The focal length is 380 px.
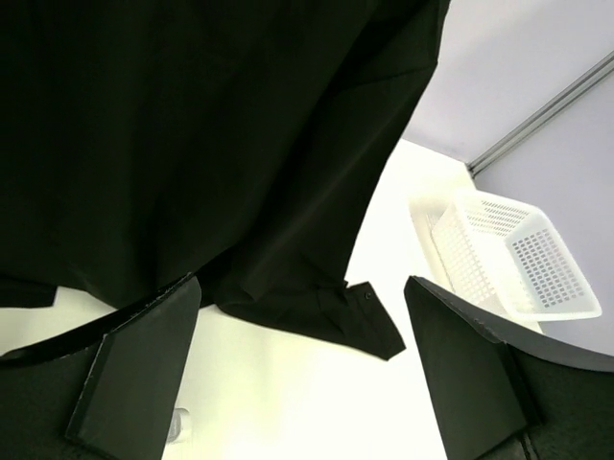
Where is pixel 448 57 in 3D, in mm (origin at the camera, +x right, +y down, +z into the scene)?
(291, -367, 771)

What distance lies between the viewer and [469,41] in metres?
0.747

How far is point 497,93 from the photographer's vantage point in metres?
0.875

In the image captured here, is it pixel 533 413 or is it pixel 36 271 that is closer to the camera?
pixel 533 413

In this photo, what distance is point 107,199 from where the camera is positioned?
0.266m

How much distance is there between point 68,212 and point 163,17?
16.6 centimetres

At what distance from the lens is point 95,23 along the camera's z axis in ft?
0.550

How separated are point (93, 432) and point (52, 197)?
237 mm

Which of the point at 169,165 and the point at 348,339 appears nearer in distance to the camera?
the point at 169,165

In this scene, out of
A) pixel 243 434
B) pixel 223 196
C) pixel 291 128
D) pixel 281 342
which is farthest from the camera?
pixel 281 342

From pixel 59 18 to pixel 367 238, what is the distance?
0.547 metres

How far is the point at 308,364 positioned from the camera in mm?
472

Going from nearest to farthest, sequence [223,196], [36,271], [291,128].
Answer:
[291,128], [223,196], [36,271]

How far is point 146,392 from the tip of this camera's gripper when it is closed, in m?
0.070

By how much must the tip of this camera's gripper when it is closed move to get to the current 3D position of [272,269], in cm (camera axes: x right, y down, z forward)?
(-3.5, 1.8, 24.0)

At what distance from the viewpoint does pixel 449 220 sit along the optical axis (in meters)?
0.702

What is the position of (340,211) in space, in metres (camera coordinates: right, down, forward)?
(0.029, -0.020, 0.339)

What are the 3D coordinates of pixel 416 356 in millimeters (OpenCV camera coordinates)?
(167, 189, 575)

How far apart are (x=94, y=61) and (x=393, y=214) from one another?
0.619 metres

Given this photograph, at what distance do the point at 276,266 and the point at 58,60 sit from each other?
0.255 metres

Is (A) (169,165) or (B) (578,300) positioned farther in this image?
(B) (578,300)

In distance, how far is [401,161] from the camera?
2.823 ft

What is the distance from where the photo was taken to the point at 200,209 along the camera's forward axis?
0.292 metres

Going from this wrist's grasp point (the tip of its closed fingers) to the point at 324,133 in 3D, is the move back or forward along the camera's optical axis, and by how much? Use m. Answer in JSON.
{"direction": "forward", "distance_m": 0.098}

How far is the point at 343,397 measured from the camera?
0.476 meters

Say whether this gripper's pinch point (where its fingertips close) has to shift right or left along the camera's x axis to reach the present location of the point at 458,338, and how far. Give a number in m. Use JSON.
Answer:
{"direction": "right", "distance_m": 0.041}

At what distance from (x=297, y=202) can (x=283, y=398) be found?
26.2 centimetres
